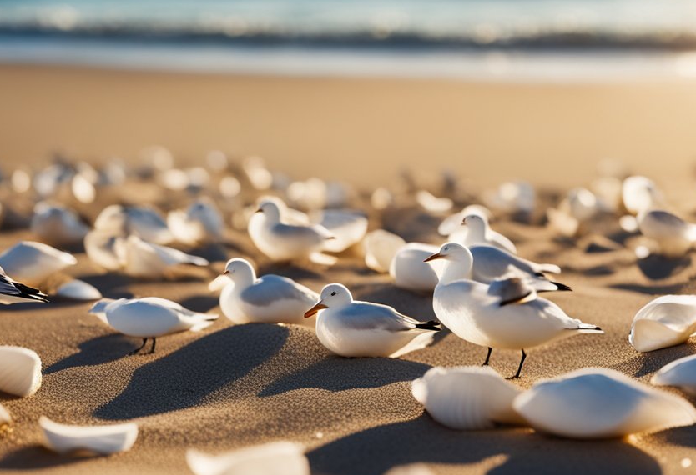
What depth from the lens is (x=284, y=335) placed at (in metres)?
3.45

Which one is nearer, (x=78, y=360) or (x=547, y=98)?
(x=78, y=360)

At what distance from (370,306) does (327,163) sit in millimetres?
4433

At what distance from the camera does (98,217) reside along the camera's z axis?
5.34 metres

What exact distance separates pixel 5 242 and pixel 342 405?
9.39ft

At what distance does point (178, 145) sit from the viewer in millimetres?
8269

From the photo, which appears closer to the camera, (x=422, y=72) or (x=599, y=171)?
(x=599, y=171)

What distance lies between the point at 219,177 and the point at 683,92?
16.2 feet

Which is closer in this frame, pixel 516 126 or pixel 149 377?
pixel 149 377

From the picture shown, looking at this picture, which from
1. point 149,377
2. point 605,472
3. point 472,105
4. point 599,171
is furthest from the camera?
point 472,105

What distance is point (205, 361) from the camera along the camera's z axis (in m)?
3.27

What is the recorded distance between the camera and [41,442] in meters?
2.61

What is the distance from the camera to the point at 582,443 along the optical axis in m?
2.45

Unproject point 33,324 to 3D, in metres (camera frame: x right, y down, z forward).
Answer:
(-1.22, 0.34, 3.82)

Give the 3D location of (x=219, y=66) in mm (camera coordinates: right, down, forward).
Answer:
(-1550, -2058, 11937)

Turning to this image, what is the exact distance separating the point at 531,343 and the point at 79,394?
140cm

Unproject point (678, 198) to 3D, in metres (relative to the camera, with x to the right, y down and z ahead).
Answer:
(2.09, -0.24, 6.32)

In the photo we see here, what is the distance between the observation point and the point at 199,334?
356 cm

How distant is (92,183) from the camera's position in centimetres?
632

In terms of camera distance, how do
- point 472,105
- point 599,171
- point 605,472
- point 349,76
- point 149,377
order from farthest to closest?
1. point 349,76
2. point 472,105
3. point 599,171
4. point 149,377
5. point 605,472

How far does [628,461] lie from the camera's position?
239 centimetres

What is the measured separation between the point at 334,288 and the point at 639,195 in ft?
8.76

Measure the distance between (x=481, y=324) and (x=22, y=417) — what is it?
1376 mm
